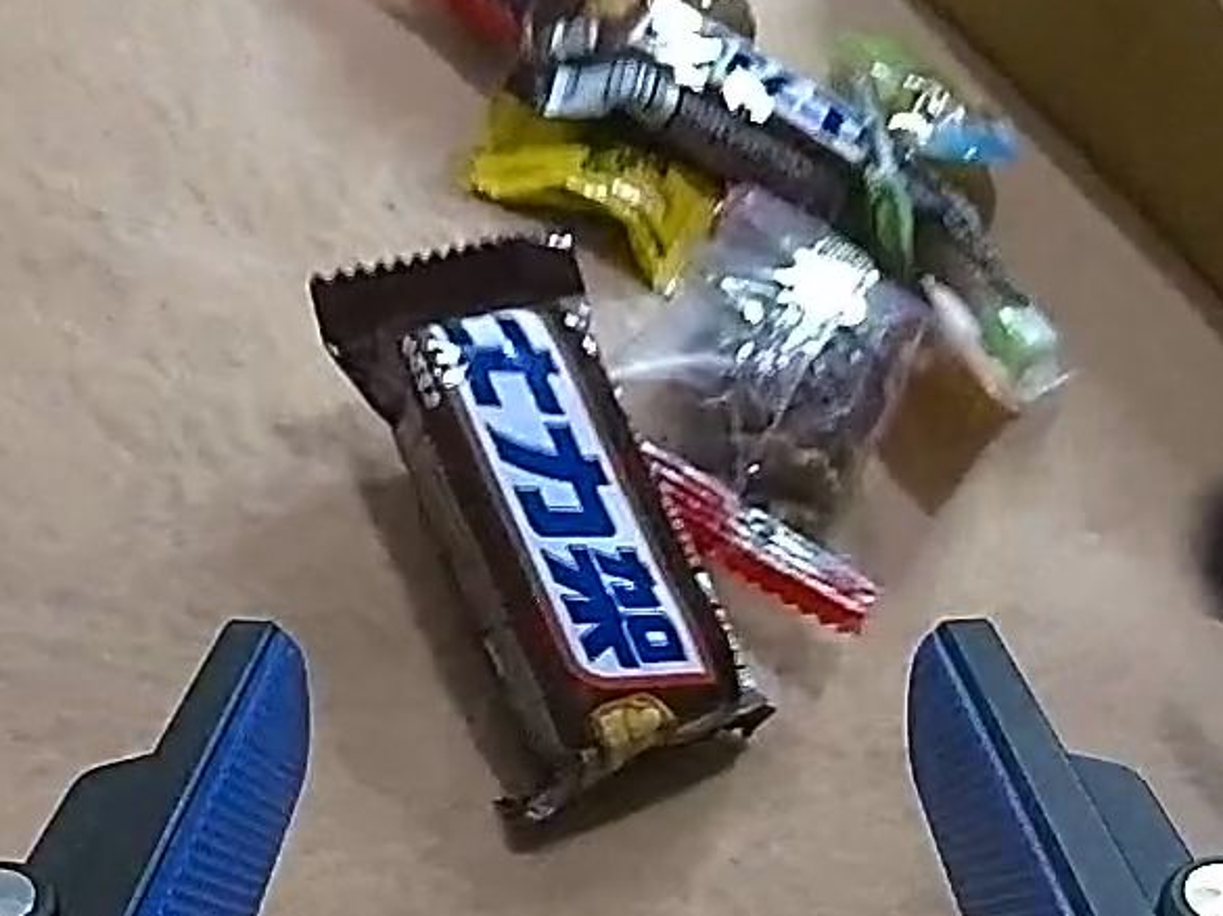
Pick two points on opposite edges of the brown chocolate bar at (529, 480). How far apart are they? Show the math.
Physical size ≈ 7.1 cm
Endpoints: (441, 252), (639, 761)
Apparent size = √((639 − 441)² + (761 − 252)²) = 546 px
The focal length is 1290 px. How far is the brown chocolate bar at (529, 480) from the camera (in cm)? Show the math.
Depth = focal length × physical size / apparent size = 1290 × 7.1 / 546 = 16.8 cm
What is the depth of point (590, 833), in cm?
15.4
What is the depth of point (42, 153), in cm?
18.8
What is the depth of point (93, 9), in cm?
21.2
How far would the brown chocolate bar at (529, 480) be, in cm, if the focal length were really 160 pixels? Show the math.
Depth = focal length × physical size / apparent size = 160 × 7.1 / 546 = 2.1 cm
